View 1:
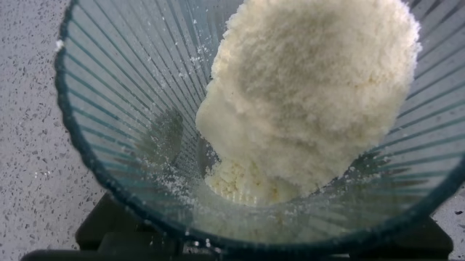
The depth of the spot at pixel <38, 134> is 19 centimeters.
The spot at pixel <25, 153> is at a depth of 19 centimeters.
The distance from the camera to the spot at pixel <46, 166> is 18 centimeters.
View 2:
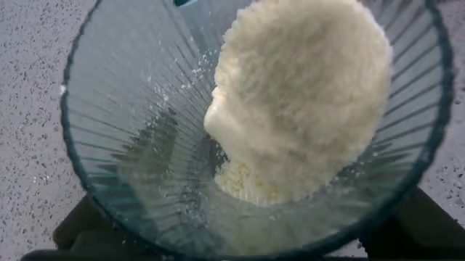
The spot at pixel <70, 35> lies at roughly 22 centimeters from the camera.
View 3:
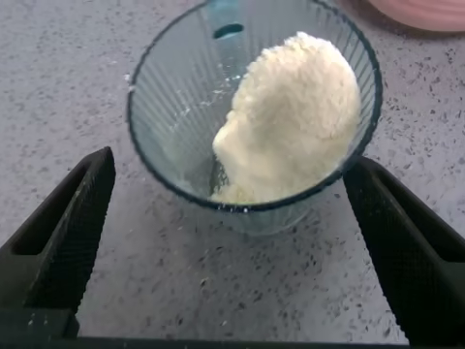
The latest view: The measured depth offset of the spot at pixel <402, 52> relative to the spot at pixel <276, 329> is 5 centimeters.
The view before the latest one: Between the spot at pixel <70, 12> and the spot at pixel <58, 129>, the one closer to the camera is the spot at pixel <58, 129>.
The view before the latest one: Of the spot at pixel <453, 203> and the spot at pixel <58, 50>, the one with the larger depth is the spot at pixel <58, 50>.
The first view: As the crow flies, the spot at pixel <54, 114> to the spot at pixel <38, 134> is 2 centimeters.
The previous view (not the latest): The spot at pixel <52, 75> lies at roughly 21 centimeters from the camera.
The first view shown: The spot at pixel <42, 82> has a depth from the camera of 21 centimeters.
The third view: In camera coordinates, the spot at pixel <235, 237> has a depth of 20 centimeters.
